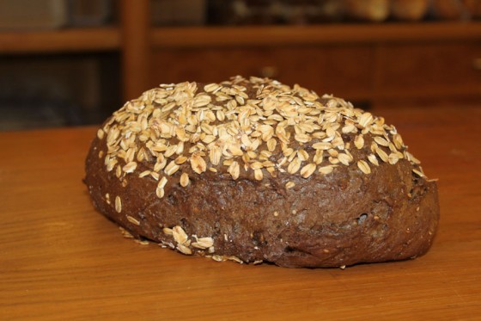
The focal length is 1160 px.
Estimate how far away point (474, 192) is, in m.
0.86
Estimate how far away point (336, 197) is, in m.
0.71
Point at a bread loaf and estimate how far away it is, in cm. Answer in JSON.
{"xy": [260, 177], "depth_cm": 71.6}
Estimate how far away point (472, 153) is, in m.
0.95
